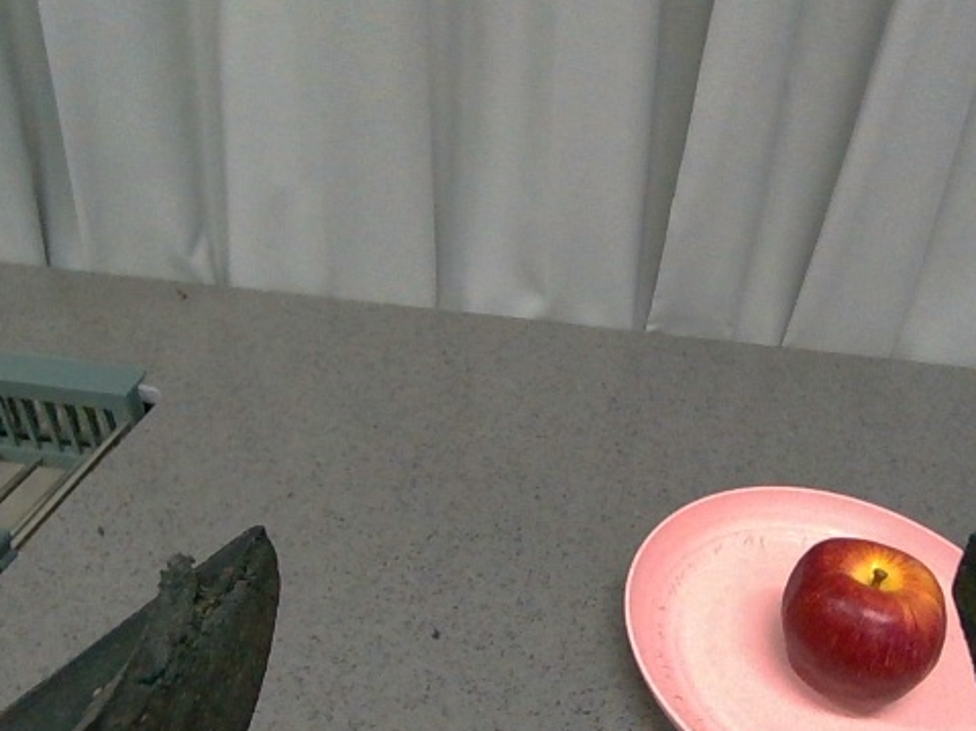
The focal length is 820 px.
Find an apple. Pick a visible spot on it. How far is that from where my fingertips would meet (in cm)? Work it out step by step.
Where the fingertips would meet: pixel (616, 557), depth ~ 10.2 cm
Apple: pixel (864, 611), depth ~ 38.3 cm
Ahead = object depth - fingertip depth = 38.3 - 10.2 = 28.1 cm
Right of the fingertips ~ 14.6 cm
Down from the fingertips ~ 7.7 cm
Straight-line distance = sqrt(ahead**2 + right**2 + down**2) = sqrt(28.1**2 + 14.6**2 + 7.7**2) = 32.6 cm
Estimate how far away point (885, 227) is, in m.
0.68
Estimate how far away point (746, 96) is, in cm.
63.5
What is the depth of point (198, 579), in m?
0.09
